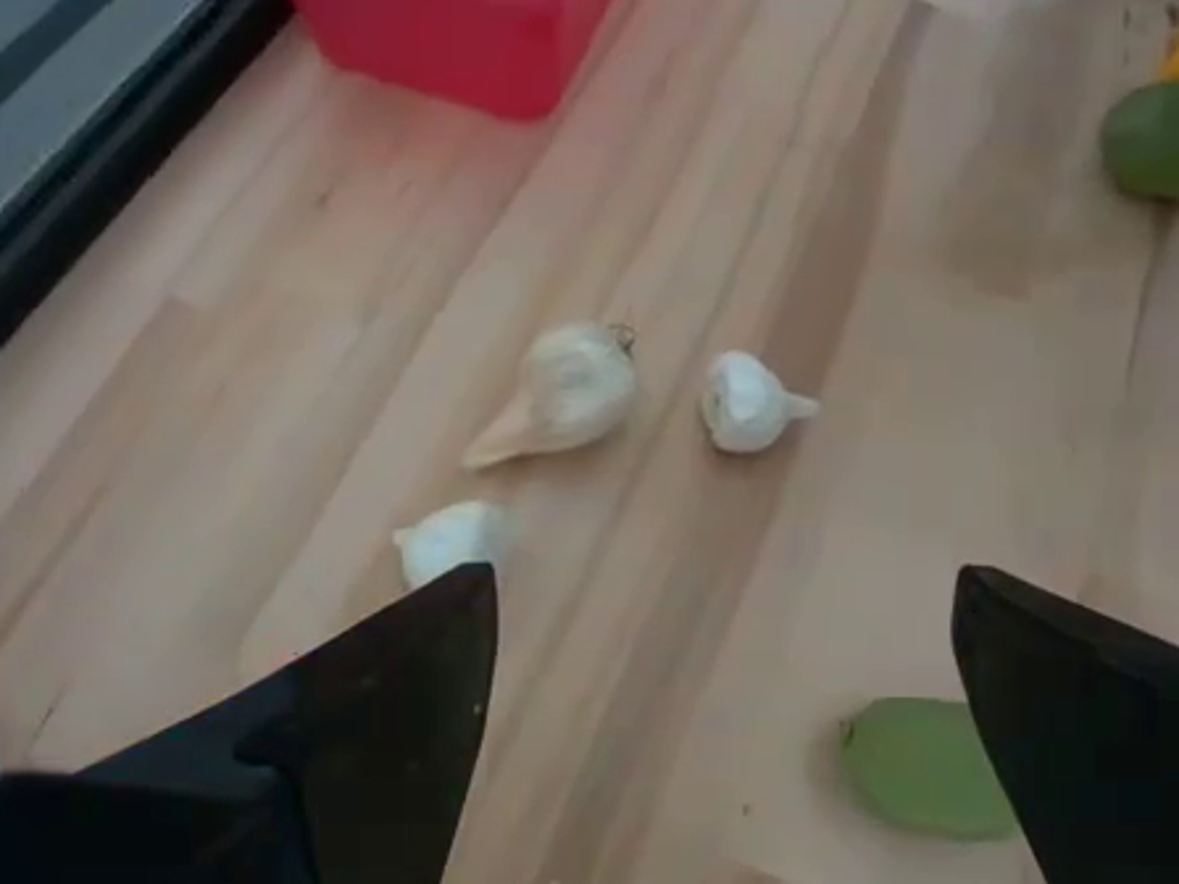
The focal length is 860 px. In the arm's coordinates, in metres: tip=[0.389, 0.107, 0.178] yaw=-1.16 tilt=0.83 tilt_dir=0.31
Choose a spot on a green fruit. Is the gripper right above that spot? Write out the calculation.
Green fruit: pixel (930, 766)
Going straight down, the gripper lands at: (639, 784)
Offset right in the picture: about 0.079 m
Offset up in the picture: about 0.001 m
Picture right, in the arm's axes = (cos(yaw), sin(yaw)) = (cos(-1.16), sin(-1.16)) = (0.399, -0.917)
Picture up, in the arm's axes = (-sin(yaw), cos(yaw)) = (0.917, 0.399)
Move = offset right * picture right + offset up * picture up = 0.079 * (0.399, -0.917) + 0.001 * (0.917, 0.399) = (0.032, -0.072) m
New position = tip + move = (0.389, 0.107) + (0.032, -0.072) = (0.421, 0.035) m
Length of the move = sqrt(0.032^2 + (-0.072)^2) = 0.079 m
Lined up (within 0.02 m)? 0.079 >= 0.02, so no
